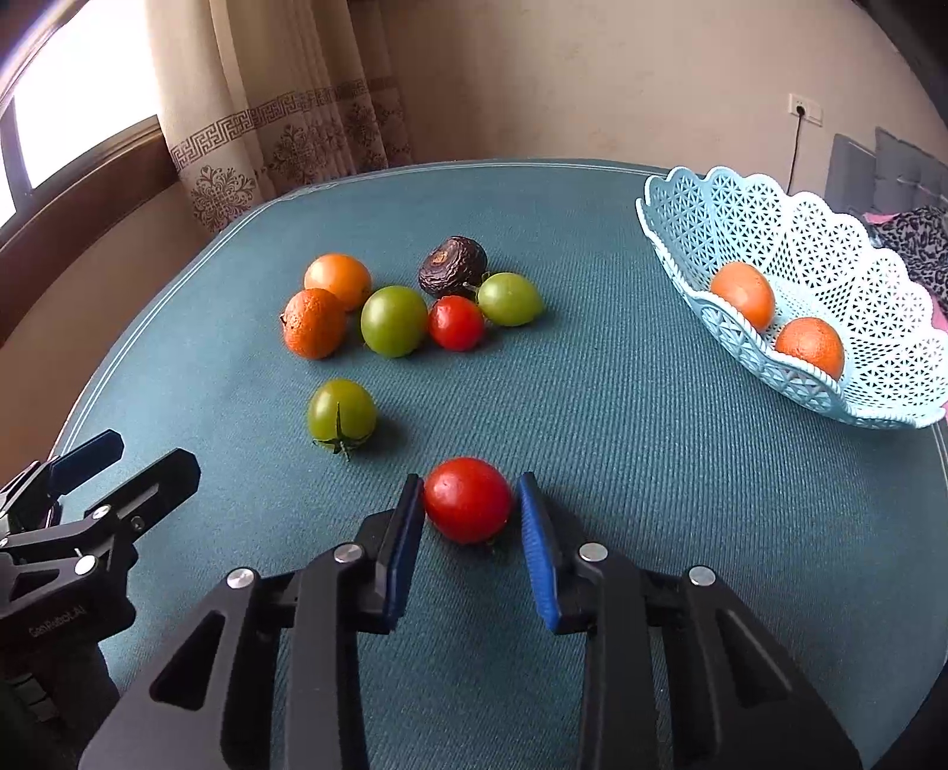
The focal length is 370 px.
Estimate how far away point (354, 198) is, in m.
0.362
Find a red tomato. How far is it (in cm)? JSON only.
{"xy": [468, 501], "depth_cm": 10.6}
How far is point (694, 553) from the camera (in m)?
0.101
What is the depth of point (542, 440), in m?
0.142
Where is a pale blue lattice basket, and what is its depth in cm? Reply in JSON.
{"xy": [699, 231], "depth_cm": 18.8}
